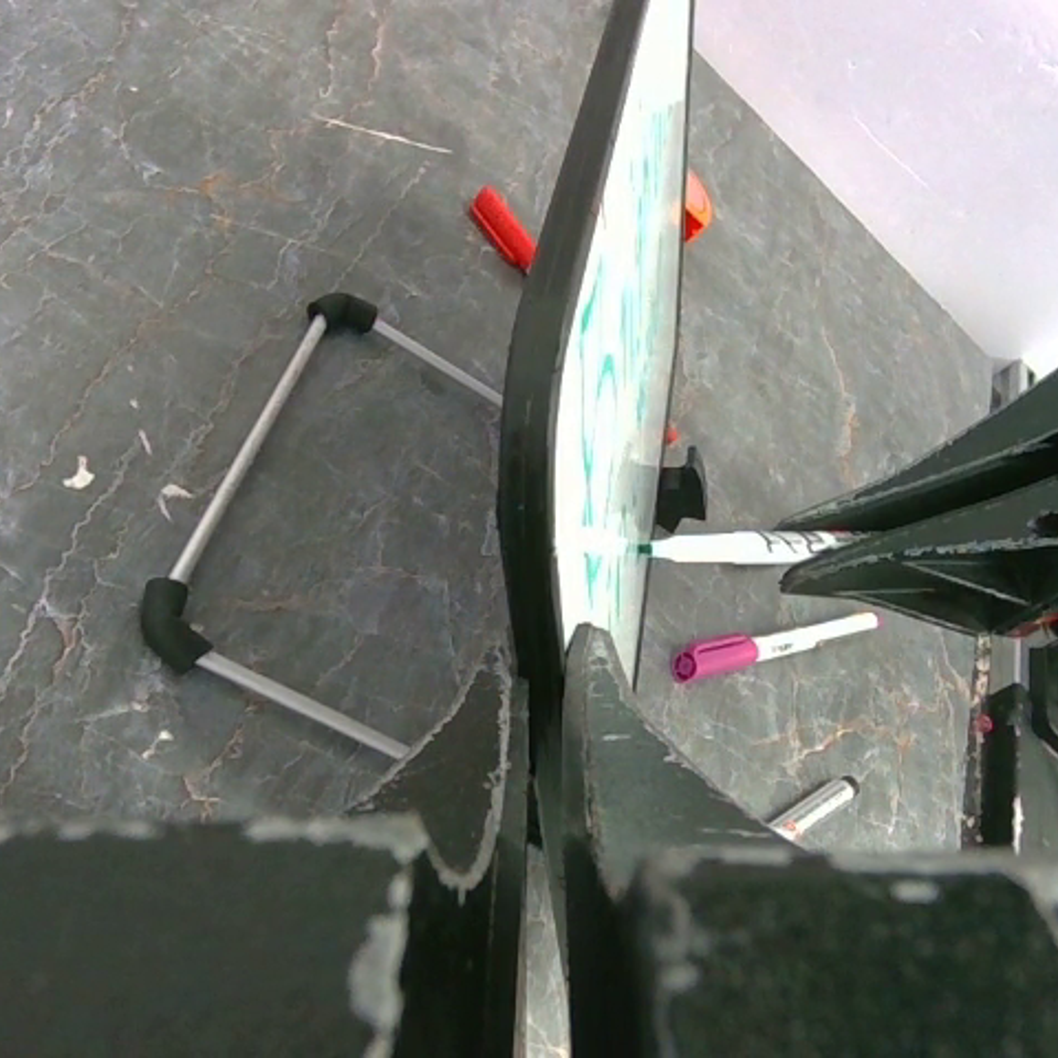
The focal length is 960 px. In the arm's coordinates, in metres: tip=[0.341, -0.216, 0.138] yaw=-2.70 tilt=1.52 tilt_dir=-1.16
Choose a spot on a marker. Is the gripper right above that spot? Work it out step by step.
Marker: pixel (715, 655)
Where the gripper would land: (277, 869)
Error right in the picture ≈ 0.152 m
Error up in the picture ≈ 0.104 m
Picture right, in the arm's axes = (cos(yaw), sin(yaw)) = (cos(-2.70), sin(-2.70)) = (-0.904, -0.427)
Picture up, in the arm's axes = (-sin(yaw), cos(yaw)) = (0.427, -0.904)
Move = error right × picture right + error up × picture up = 0.152 × (-0.904, -0.427) + 0.104 × (0.427, -0.904) = (-0.093, -0.159) m
Target = tip + move = (0.341, -0.216) + (-0.093, -0.159) = (0.248, -0.375) m
Length of the move = √((-0.093)² + (-0.159)²) = 0.184 m
Lined up (within 0.02 m)? 0.184 ≥ 0.02, so no
